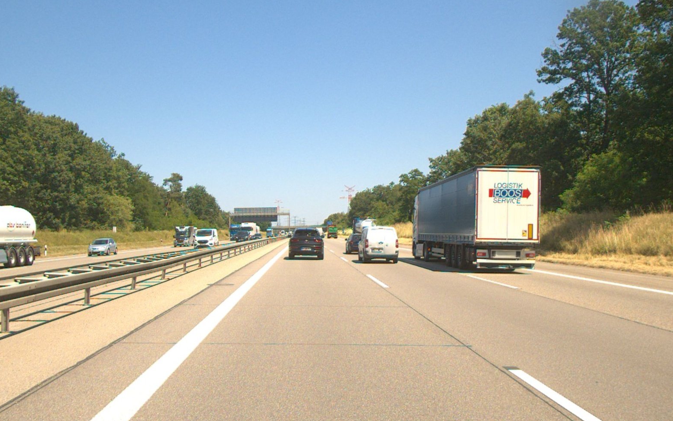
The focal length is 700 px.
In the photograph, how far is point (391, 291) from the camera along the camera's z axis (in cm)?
1840

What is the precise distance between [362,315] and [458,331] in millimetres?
2451

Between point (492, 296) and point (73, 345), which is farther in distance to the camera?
point (492, 296)

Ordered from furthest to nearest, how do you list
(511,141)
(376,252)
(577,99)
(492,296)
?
(511,141)
(577,99)
(376,252)
(492,296)

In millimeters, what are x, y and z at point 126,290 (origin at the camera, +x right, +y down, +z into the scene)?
(-5589, 2028, 18353)

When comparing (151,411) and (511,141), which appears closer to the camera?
(151,411)

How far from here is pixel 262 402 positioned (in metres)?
6.24

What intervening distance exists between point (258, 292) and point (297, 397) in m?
11.5

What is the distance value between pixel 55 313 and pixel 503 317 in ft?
27.6

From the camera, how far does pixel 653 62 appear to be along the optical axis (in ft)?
151

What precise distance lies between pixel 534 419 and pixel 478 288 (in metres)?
14.2

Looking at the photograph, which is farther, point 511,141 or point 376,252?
point 511,141

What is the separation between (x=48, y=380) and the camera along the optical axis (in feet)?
23.3

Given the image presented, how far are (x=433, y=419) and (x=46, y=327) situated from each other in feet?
25.5

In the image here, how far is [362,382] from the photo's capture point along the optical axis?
7.26 m

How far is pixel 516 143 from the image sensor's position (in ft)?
227

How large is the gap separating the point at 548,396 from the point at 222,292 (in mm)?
11919

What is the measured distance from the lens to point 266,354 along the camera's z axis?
341 inches

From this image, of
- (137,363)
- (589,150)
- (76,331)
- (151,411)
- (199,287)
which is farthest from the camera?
(589,150)

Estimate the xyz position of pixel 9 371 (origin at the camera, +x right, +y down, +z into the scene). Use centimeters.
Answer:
(-360, 169, 751)

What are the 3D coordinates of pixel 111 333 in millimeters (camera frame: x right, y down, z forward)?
(-3427, 1781, 10449)

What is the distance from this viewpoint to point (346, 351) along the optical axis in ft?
29.6

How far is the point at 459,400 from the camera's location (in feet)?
21.2
